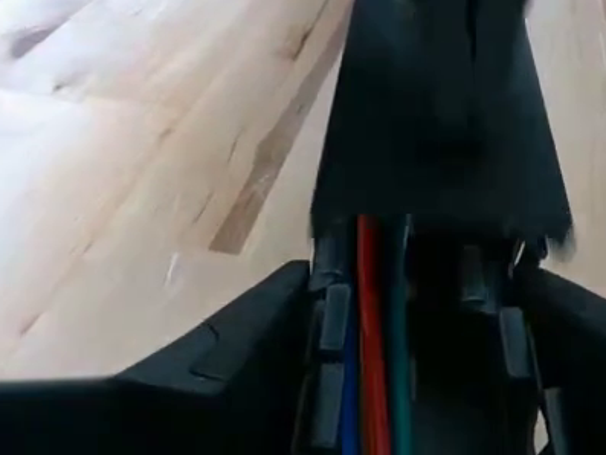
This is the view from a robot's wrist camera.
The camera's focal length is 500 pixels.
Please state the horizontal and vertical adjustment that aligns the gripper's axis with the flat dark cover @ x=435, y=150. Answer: 0.4cm right / 2.9cm up.
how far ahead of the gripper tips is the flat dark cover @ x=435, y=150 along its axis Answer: 0.7cm forward.
